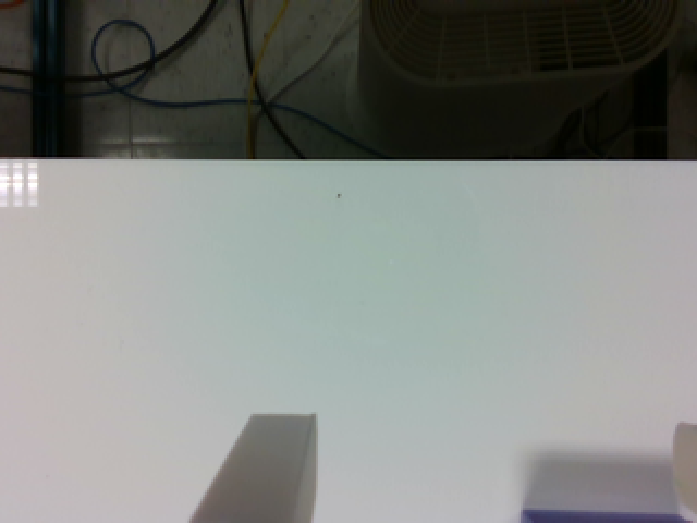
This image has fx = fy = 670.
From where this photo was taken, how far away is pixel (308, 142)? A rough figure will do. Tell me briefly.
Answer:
In this image, the depth of pixel (308, 142) is roughly 88 centimeters.
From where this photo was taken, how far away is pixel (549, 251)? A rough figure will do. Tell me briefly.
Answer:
In this image, the depth of pixel (549, 251) is roughly 33 centimeters.
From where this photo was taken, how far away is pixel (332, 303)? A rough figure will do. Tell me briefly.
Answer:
In this image, the depth of pixel (332, 303) is roughly 33 centimeters.
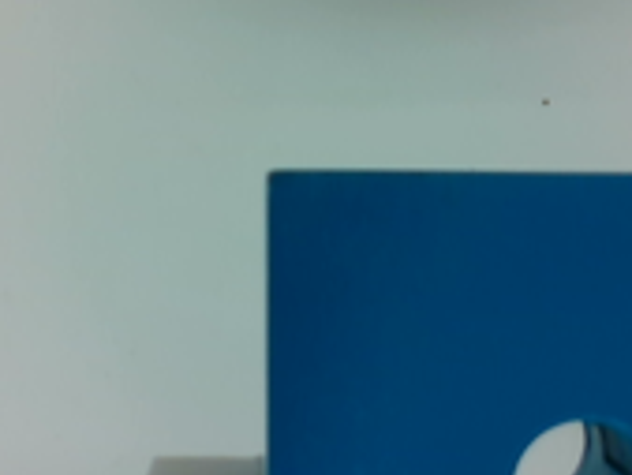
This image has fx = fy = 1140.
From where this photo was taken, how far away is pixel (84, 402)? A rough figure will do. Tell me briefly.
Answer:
In this image, the depth of pixel (84, 402) is roughly 25 centimeters.
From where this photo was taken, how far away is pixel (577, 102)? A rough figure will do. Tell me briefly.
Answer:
In this image, the depth of pixel (577, 102) is roughly 25 centimeters.
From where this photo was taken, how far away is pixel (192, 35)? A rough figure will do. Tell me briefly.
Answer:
In this image, the depth of pixel (192, 35) is roughly 25 centimeters.
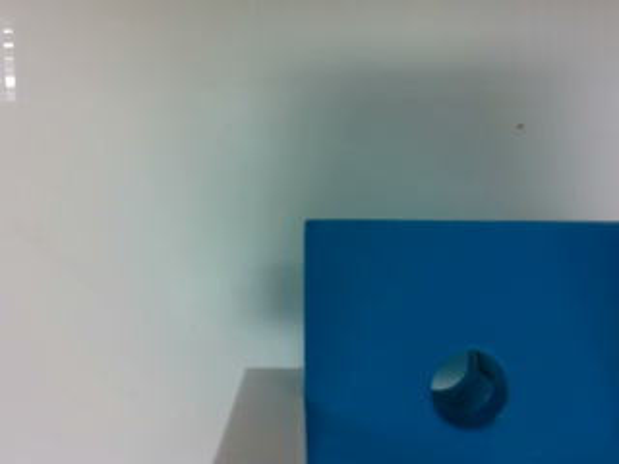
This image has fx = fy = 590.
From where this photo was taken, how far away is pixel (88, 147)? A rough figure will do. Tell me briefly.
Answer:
In this image, the depth of pixel (88, 147) is roughly 15 centimeters.
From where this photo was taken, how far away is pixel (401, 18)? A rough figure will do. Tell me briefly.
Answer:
In this image, the depth of pixel (401, 18) is roughly 15 centimeters.
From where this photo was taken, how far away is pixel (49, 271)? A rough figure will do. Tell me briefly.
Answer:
In this image, the depth of pixel (49, 271) is roughly 15 centimeters.
